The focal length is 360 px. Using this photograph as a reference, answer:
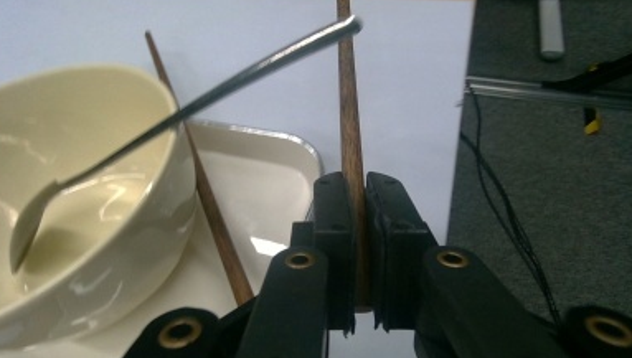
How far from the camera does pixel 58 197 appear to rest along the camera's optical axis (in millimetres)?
205

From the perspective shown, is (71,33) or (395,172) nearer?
(395,172)

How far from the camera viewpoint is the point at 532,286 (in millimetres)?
789

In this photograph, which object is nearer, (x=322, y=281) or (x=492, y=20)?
(x=322, y=281)

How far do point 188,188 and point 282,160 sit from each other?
65 millimetres

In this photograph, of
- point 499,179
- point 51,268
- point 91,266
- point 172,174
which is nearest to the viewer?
point 91,266

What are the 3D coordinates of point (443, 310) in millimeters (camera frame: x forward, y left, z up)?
(60, -21, -22)

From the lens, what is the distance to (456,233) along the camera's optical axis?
2.899 ft

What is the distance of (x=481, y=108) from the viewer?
3.672ft

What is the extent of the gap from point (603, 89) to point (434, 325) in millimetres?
1367

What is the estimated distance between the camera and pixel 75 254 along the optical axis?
182 millimetres

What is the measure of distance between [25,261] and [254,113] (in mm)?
144

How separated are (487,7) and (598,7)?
40.6 cm

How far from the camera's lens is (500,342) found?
4.9cm

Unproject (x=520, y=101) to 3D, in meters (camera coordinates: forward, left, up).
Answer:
(1.116, -0.648, 0.246)

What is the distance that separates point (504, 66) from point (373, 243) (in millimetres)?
1353

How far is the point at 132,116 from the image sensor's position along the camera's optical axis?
17.1 cm

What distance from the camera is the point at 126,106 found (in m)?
0.170

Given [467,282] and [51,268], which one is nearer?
[467,282]

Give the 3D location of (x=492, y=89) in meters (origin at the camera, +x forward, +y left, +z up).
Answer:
(1.154, -0.577, 0.292)

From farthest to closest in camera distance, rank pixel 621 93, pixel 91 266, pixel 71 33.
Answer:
pixel 621 93 > pixel 71 33 > pixel 91 266

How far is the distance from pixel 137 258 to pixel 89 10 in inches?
13.15

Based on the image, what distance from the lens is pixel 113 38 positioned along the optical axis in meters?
0.313
